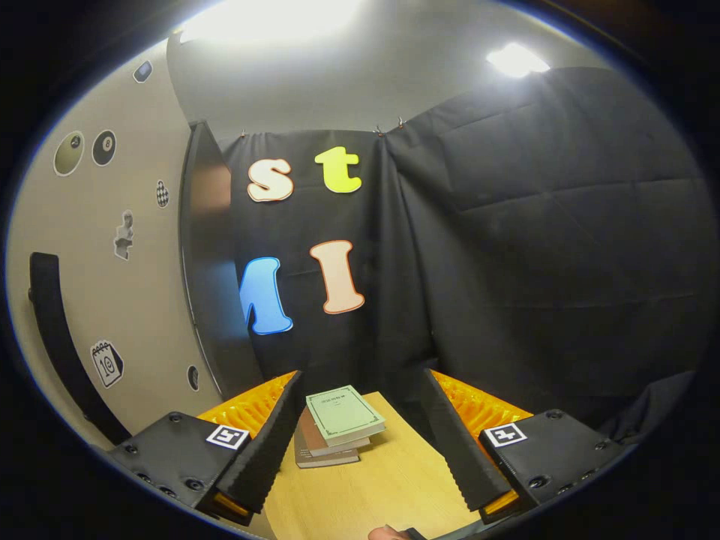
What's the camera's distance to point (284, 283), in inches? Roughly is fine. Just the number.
32
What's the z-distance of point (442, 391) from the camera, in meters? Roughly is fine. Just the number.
0.11
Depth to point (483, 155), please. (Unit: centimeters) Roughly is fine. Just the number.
59
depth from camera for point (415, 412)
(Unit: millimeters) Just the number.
874
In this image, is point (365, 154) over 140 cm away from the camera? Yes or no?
no
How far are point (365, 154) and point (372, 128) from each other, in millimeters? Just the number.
258
